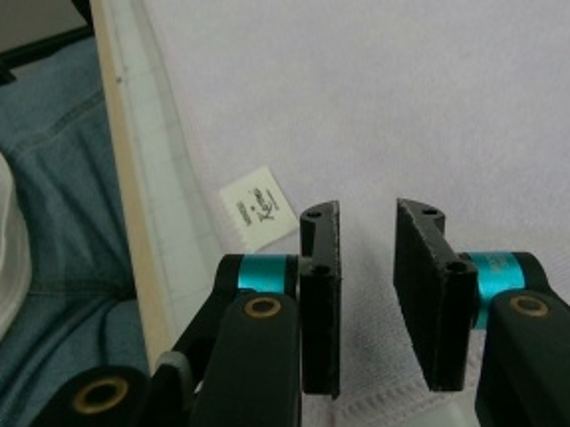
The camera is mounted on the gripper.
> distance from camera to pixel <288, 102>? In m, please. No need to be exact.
About 0.18 m.
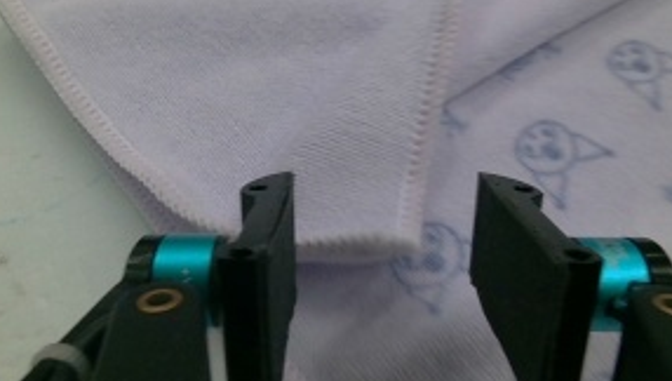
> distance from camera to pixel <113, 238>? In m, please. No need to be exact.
About 0.14 m.
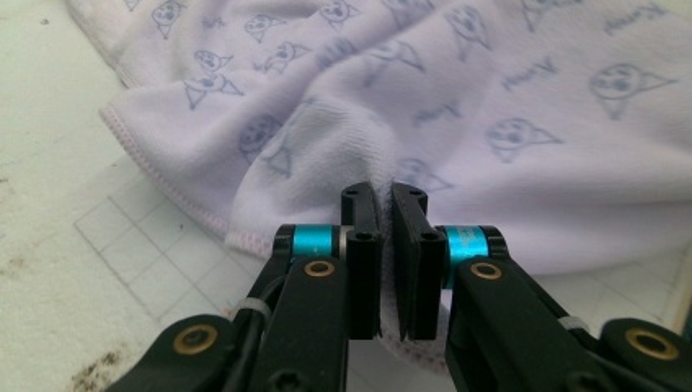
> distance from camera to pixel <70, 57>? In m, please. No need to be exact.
About 0.24 m.
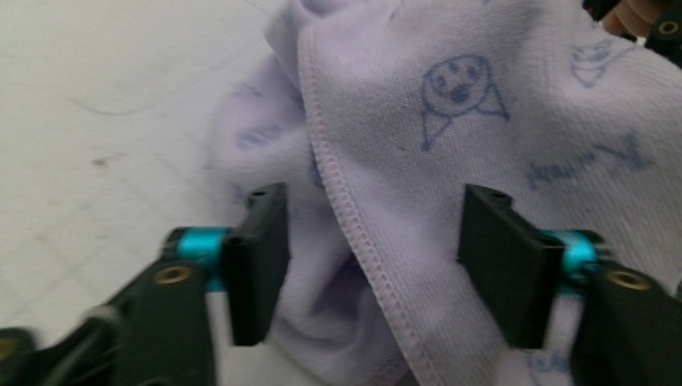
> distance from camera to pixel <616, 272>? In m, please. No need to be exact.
About 0.07 m.
